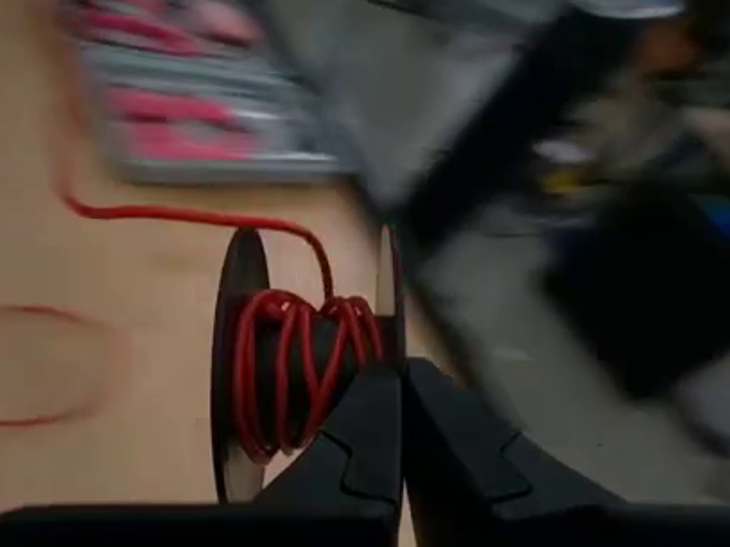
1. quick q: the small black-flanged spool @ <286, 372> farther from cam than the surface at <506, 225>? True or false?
False.
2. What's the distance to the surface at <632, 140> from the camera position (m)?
It's roughly 2.580 m from the lens.
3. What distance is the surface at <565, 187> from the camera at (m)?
Its depth is about 2.470 m.
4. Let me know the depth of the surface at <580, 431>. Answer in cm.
182.2 cm, roughly.
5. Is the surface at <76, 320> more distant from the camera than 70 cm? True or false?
False.
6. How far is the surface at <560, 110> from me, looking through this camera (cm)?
About 92.4 cm.
